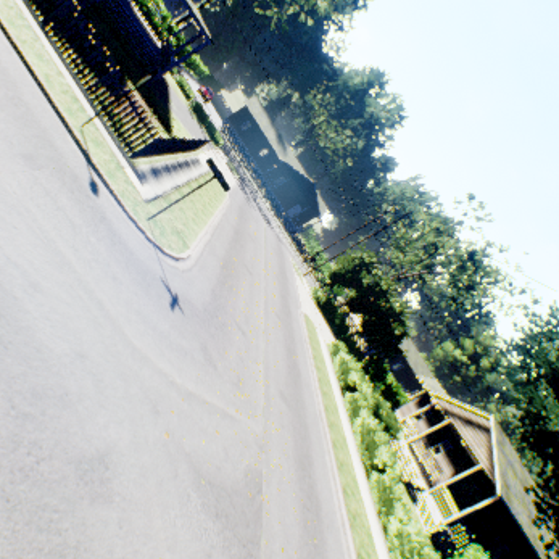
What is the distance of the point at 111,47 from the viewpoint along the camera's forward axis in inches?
927

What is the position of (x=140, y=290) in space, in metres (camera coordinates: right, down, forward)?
(-3.02, 0.20, 10.88)

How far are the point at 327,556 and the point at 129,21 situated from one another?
1157 inches

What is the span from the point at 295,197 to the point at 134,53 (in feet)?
167

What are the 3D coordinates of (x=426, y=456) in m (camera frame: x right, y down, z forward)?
(10.94, 13.33, 44.23)

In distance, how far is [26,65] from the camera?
11.3 metres

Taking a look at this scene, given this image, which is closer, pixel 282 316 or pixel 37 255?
pixel 37 255

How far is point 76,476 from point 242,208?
3146 centimetres

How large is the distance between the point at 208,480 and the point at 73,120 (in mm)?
8923

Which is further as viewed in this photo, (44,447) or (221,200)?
(221,200)

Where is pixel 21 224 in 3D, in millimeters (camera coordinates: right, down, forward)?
(-4091, -866, 7663)

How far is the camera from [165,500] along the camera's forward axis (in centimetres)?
776

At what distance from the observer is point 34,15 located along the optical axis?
13.8m

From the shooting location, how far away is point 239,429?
1219cm

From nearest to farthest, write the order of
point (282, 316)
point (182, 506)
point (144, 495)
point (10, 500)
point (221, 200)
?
point (10, 500) → point (144, 495) → point (182, 506) → point (282, 316) → point (221, 200)

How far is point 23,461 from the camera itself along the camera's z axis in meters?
5.46

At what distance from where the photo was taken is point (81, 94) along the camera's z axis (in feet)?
46.2

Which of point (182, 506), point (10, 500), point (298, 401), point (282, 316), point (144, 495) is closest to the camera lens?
point (10, 500)

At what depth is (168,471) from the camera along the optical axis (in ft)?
27.1

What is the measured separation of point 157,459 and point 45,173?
5.62 m

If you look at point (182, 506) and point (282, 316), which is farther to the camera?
point (282, 316)

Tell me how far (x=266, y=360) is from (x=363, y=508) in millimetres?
6077

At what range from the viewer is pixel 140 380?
8.85m
